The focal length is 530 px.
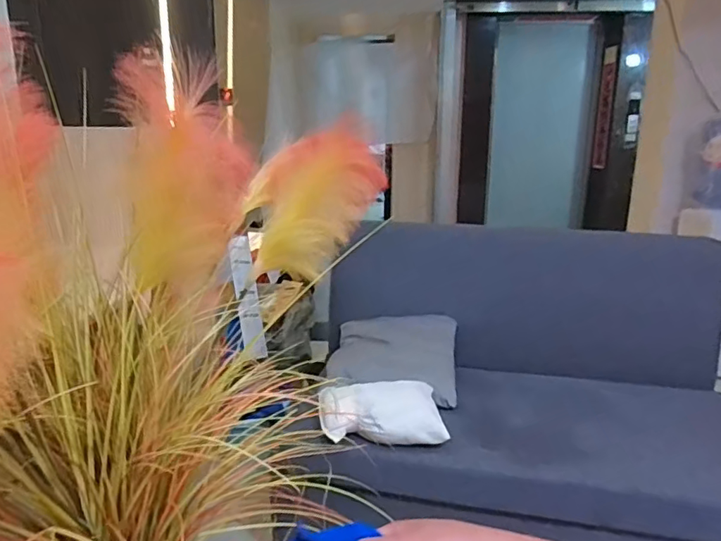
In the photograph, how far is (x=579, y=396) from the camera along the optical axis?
4.488 ft

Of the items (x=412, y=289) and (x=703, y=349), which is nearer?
(x=703, y=349)

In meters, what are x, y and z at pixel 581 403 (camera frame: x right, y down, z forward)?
(0.561, 0.339, 1.357)

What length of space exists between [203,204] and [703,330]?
1450mm

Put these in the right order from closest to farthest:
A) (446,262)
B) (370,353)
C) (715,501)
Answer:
(715,501), (370,353), (446,262)

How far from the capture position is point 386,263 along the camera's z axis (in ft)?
6.128

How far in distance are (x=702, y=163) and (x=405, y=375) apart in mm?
1922

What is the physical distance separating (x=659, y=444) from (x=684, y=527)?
235 mm

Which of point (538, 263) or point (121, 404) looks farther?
point (538, 263)

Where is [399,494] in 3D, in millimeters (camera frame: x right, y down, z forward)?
(83, 478, 1141)

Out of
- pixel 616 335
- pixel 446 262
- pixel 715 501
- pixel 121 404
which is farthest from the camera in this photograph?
pixel 446 262

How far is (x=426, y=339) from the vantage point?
1435mm

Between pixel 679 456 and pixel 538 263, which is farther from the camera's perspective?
pixel 538 263

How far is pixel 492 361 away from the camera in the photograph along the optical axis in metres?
1.835

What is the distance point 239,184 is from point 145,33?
1812 mm

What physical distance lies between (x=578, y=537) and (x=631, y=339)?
0.698m

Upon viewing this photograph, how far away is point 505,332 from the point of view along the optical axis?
1.797m

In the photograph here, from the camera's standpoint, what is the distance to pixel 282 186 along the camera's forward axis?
0.700m

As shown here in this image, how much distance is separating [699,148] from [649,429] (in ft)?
5.325

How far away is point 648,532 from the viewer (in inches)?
42.50

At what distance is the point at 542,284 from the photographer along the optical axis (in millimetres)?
1719

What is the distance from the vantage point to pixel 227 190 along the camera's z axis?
1.843 ft

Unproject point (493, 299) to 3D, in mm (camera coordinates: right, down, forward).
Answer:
(448, 96, 1801)
